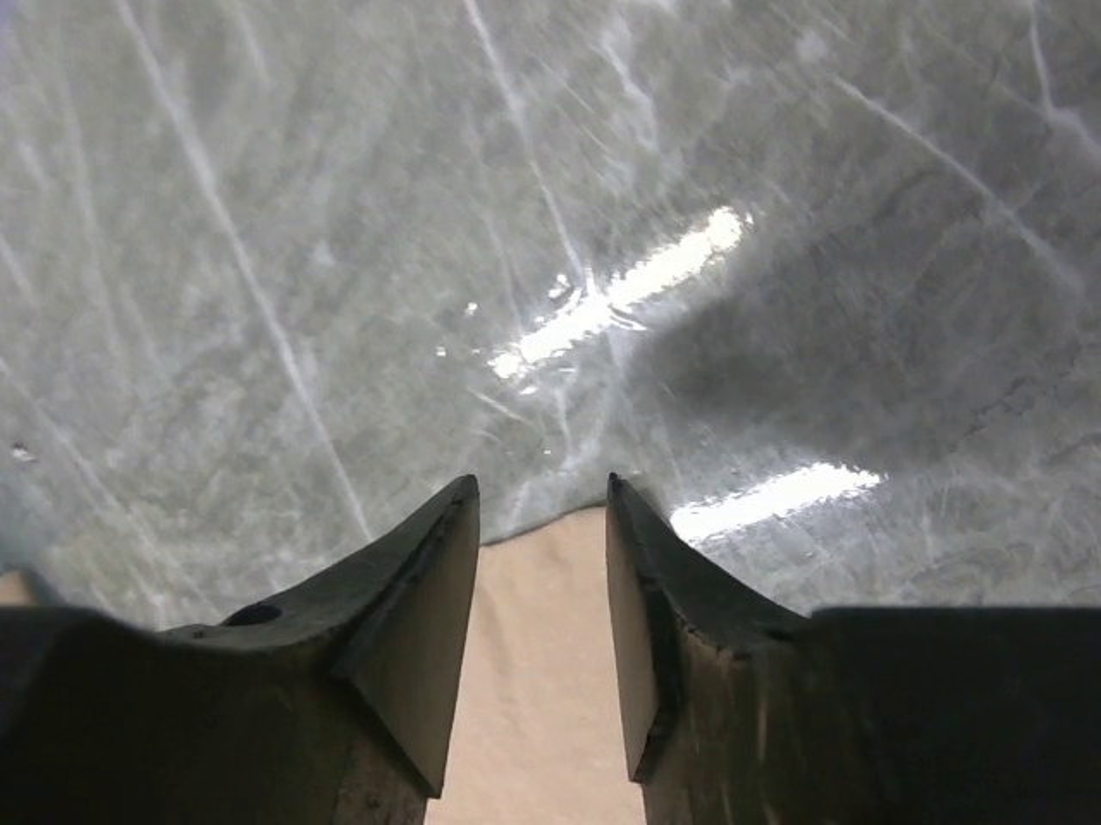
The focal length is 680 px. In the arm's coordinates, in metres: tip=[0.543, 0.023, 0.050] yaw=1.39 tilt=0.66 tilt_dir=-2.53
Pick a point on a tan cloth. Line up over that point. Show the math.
Tan cloth: at (537, 739)
Spot straight below the gripper: (608, 432)
Gap right in the picture ≈ -0.027 m
Gap up in the picture ≈ -0.131 m
Picture right, in the arm's axes = (cos(yaw), sin(yaw)) = (cos(1.39), sin(1.39)) = (0.180, 0.984)
Picture up, in the arm's axes = (-sin(yaw), cos(yaw)) = (-0.984, 0.180)
Move = gap right · picture right + gap up · picture up = -0.027 · (0.180, 0.984) + (-0.131) · (-0.984, 0.180) = (0.124, -0.050) m
New position = tip + move = (0.543, 0.023) + (0.124, -0.050) = (0.667, -0.027) m
Length of the move = √(0.124² + (-0.050)²) = 0.134 m
Lined up before the move (within 0.02 m)? 0.134 ≥ 0.02, so no
